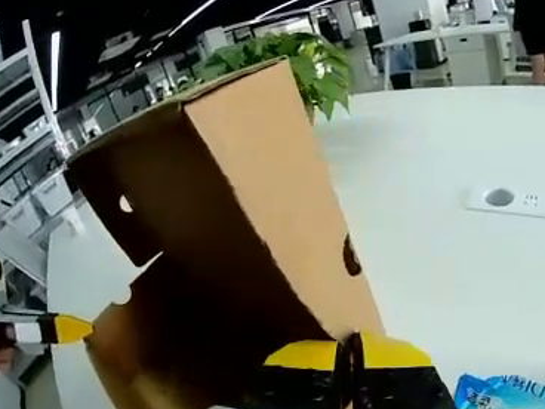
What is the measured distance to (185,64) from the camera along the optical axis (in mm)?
5905

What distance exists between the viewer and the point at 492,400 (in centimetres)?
13.8

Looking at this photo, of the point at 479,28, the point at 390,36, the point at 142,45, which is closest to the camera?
the point at 479,28

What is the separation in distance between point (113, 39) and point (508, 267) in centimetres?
625.5

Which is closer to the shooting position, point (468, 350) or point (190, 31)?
point (468, 350)

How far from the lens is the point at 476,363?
7.49 inches

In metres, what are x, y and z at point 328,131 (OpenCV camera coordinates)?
(0.149, -0.201, 0.830)

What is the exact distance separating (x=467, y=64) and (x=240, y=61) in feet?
9.41

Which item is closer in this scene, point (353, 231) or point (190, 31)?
point (353, 231)

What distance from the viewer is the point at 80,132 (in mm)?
5436

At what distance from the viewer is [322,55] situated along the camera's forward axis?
56.1cm

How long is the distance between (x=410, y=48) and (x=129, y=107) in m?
5.39

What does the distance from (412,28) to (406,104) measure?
4651 millimetres

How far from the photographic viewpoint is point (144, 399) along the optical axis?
289mm

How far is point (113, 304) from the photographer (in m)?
0.32

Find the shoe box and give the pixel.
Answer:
[233,206]

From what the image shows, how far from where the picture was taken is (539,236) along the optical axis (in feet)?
0.82

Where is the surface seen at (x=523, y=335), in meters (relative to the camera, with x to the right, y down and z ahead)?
(0.201, 0.118, 0.183)
